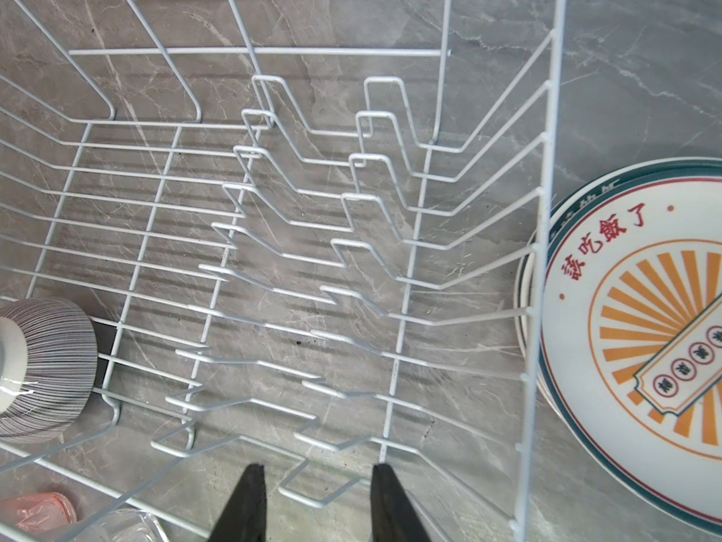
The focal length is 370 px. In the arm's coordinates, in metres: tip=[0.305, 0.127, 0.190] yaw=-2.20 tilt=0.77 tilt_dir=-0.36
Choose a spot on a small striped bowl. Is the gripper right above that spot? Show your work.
Small striped bowl: at (17, 369)
Going straight down, the gripper lands at: (384, 417)
Error right in the picture ≈ -0.256 m
Error up in the picture ≈ 0.034 m
Picture right, in the arm's axes = (cos(yaw), sin(yaw)) = (cos(-2.20), sin(-2.20)) = (-0.589, -0.808)
Picture up, in the arm's axes = (-sin(yaw), cos(yaw)) = (0.808, -0.589)
Move = error right * picture right + error up * picture up = -0.256 * (-0.589, -0.808) + 0.034 * (0.808, -0.589) = (0.178, 0.187) m
Goal = tip + move = (0.305, 0.127) + (0.178, 0.187) = (0.483, 0.314) m
Length of the move = sqrt(0.178^2 + 0.187^2) = 0.258 m
Lined up (within 0.02 m)? 0.258 >= 0.02, so no
